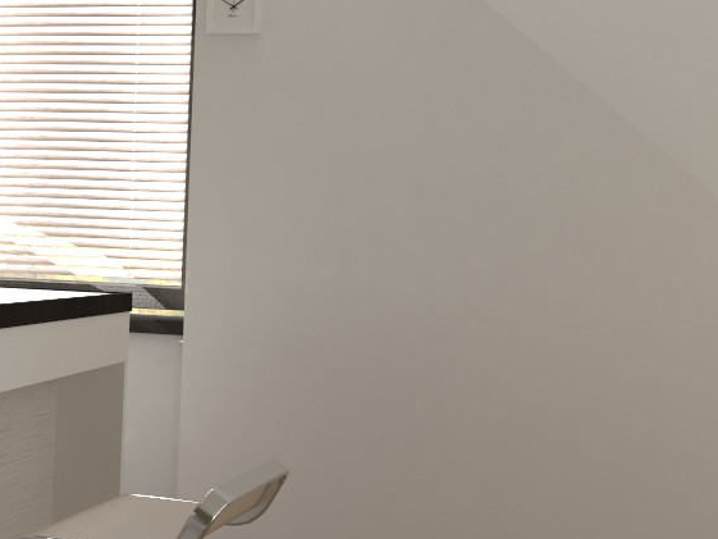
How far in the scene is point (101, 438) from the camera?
10.5 ft

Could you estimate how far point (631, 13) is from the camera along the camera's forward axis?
3470 millimetres

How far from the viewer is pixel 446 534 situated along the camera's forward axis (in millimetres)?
3584

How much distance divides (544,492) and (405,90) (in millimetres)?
1320

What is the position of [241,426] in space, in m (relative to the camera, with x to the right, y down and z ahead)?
(-0.39, 0.51, 3.69)

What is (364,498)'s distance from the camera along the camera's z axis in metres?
3.63

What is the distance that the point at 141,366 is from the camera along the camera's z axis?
3869 mm

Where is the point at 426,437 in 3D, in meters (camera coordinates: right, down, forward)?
(0.21, 0.53, 3.59)

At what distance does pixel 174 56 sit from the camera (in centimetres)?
1432

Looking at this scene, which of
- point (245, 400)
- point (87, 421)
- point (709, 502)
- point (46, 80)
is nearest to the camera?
point (87, 421)

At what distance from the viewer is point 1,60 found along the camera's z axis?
164 inches

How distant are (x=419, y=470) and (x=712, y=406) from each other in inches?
35.5

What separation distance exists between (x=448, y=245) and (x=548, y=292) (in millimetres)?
338

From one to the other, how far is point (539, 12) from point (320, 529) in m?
1.77

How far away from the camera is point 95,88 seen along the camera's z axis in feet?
13.4

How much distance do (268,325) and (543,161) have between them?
101cm

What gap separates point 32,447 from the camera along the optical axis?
3.09 meters

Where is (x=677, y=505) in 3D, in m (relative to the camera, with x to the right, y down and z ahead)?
(0.95, 0.70, 3.47)

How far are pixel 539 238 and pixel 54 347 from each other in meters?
1.55

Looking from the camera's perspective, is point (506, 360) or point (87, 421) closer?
point (87, 421)

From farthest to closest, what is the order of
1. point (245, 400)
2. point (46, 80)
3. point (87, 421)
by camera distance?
point (46, 80)
point (245, 400)
point (87, 421)

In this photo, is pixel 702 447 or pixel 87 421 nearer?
pixel 87 421
